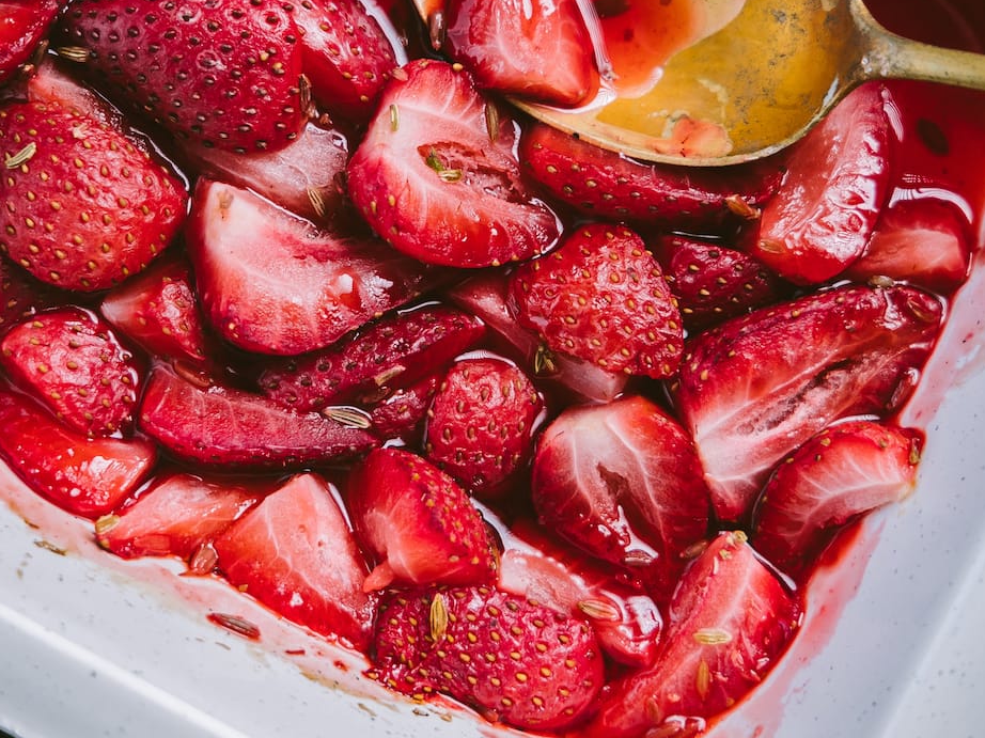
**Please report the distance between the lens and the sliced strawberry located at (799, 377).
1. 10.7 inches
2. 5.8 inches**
1

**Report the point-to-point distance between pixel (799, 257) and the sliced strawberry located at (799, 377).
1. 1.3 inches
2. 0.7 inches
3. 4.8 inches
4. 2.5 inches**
2

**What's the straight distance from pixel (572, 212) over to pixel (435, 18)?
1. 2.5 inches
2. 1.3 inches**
2

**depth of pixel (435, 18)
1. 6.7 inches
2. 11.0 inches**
2

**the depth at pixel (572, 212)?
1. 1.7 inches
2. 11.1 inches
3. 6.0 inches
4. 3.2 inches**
2

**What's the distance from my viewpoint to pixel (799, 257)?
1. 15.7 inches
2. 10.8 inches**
2

